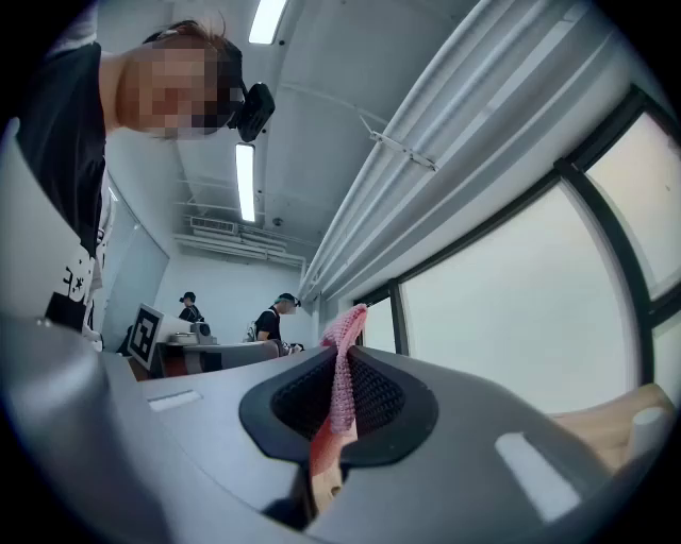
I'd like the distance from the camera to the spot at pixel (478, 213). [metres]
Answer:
The camera sees the spot at pixel (478, 213) at a depth of 0.78 m.
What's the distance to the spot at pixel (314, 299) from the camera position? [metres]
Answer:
The distance between the camera and the spot at pixel (314, 299) comes out to 2.99 m.
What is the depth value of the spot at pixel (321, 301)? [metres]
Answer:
The distance from the camera to the spot at pixel (321, 301) is 2.96 m.
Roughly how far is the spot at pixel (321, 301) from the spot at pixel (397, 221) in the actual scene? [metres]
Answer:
The estimated distance from the spot at pixel (397, 221) to the spot at pixel (321, 301) is 2.17 m.
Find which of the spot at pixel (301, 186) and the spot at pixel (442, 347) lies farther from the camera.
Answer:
Of the spot at pixel (301, 186) and the spot at pixel (442, 347), the one sitting further away is the spot at pixel (301, 186).
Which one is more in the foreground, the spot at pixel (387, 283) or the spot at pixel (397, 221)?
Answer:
Depth-wise, of the spot at pixel (387, 283) and the spot at pixel (397, 221), the nearer is the spot at pixel (397, 221).
